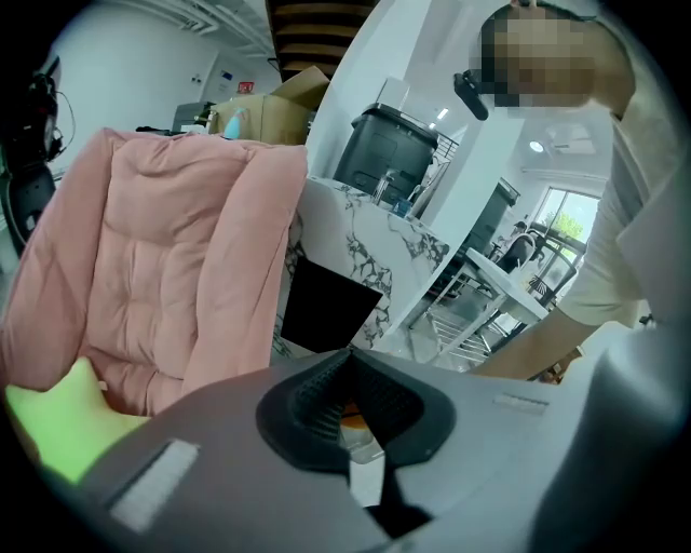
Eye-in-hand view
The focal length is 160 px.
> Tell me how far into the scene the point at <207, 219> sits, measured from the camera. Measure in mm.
250
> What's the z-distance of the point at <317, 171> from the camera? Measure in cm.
100.9
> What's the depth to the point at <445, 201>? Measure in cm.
68.4
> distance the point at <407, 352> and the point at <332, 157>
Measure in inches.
61.2
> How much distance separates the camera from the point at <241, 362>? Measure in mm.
152
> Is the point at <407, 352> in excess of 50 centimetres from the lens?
Yes.
